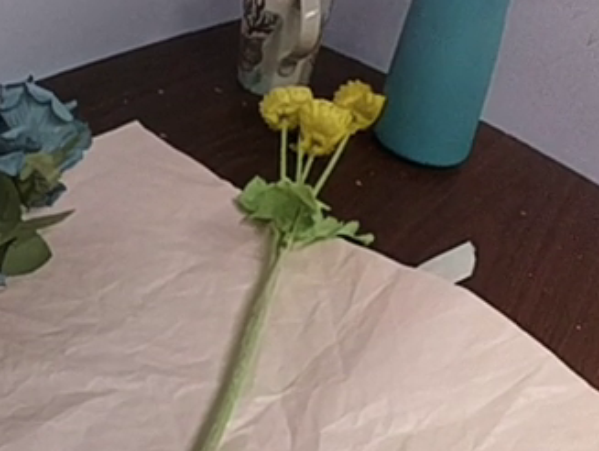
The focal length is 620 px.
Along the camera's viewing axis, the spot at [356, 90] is 57.0 cm out.
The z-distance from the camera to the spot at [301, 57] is 56.8 cm.
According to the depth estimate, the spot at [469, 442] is 31.4 cm from the camera.
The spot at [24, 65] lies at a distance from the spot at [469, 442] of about 51.5 cm.
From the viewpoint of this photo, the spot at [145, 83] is 59.6 cm away.
